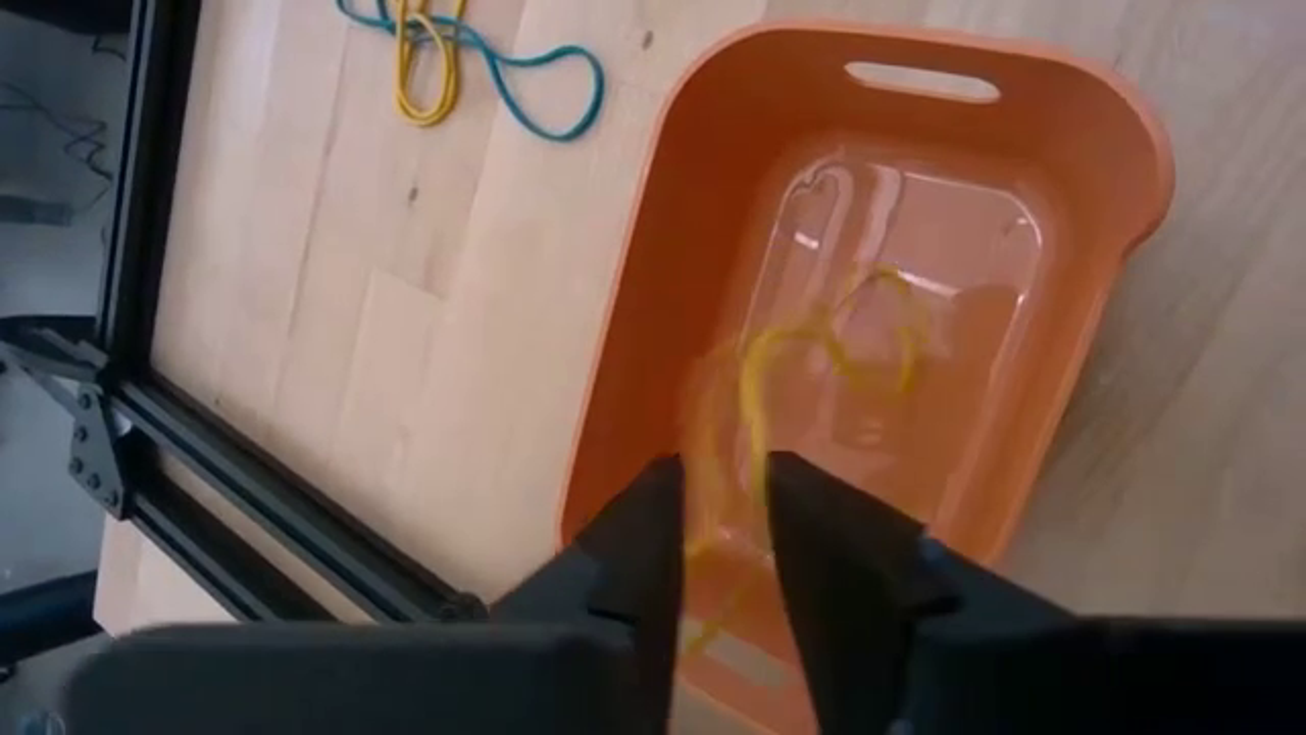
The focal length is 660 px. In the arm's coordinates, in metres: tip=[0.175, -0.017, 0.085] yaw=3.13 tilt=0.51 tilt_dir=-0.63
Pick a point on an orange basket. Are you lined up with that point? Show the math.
Orange basket: pixel (827, 170)
Spot straight below the gripper: (828, 418)
Offset right in the picture ≈ -0.001 m
Offset up in the picture ≈ 0.073 m
Picture right, in the arm's axes = (cos(yaw), sin(yaw)) = (cos(3.13), sin(3.13)) = (-1.000, 0.012)
Picture up, in the arm's axes = (-sin(yaw), cos(yaw)) = (-0.012, -1.000)
Move = offset right × picture right + offset up × picture up = -0.001 × (-1.000, 0.012) + 0.073 × (-0.012, -1.000) = (0.000, -0.073) m
Goal = tip + move = (0.175, -0.017) + (0.000, -0.073) = (0.175, -0.090) m
Distance to move = √(0.000² + (-0.073)²) = 0.073 m
Lined up (within 0.02 m)? 0.073 ≥ 0.02, so no
